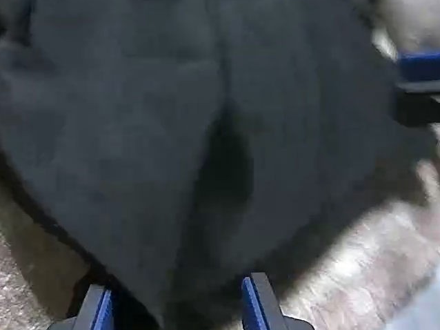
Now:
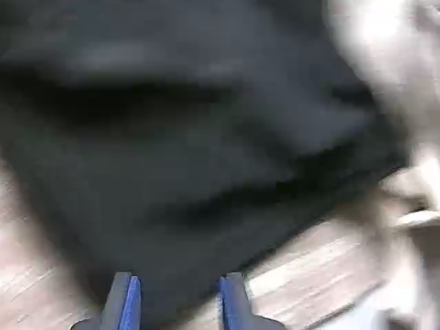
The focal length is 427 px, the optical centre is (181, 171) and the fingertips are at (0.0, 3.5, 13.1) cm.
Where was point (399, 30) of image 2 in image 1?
out of view
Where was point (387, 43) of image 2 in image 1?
out of view
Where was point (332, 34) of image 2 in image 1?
out of view
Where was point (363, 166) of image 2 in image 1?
[408, 133]
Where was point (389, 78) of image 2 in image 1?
[436, 15]
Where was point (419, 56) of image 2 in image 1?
out of view
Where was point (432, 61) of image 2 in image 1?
out of view
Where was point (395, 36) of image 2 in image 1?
out of view
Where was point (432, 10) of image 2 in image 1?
out of view
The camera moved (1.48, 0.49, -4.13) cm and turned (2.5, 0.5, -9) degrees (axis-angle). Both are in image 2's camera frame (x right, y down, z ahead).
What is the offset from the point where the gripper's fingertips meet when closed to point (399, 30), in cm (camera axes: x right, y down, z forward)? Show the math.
In image 1: out of view, so can't triangulate
Depth ≈ 24.4 cm
Right of the camera ≈ 14.4 cm
Down from the camera ≈ -9.3 cm
From the fingertips = (right, down, depth) - fingertips = (14.4, -9.3, 24.4) - (0.0, 3.5, 13.1) = (14.4, -12.8, 11.3) cm
Would closing now pinch that exact spot? no
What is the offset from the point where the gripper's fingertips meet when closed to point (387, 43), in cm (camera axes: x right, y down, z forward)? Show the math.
In image 1: out of view, so can't triangulate
Depth ≈ 24.3 cm
Right of the camera ≈ 13.2 cm
Down from the camera ≈ -8.2 cm
From the fingertips = (right, down, depth) - fingertips = (13.2, -8.2, 24.3) - (0.0, 3.5, 13.1) = (13.2, -11.7, 11.2) cm
Would closing now pinch that exact spot? no
